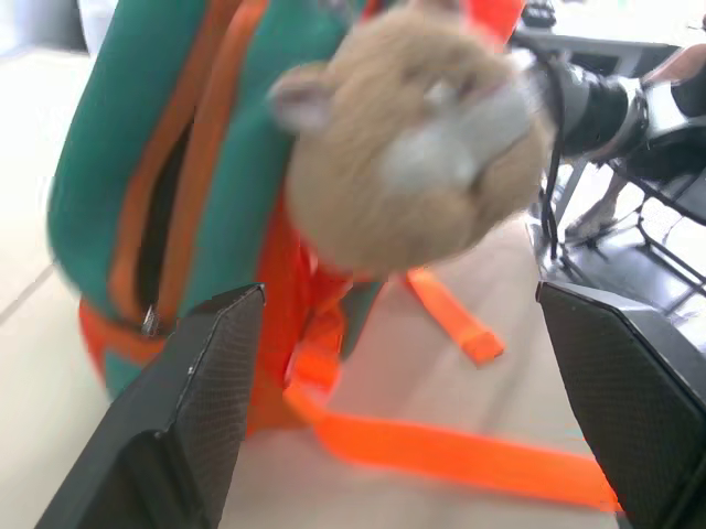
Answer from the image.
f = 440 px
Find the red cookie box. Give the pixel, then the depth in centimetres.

I don't see the red cookie box anywhere in the frame.

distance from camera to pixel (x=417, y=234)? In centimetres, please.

12.5 cm

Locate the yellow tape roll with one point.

I don't see any yellow tape roll in this image.

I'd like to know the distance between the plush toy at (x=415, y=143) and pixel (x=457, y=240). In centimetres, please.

3.2 cm

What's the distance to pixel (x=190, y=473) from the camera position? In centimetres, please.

6.1 cm

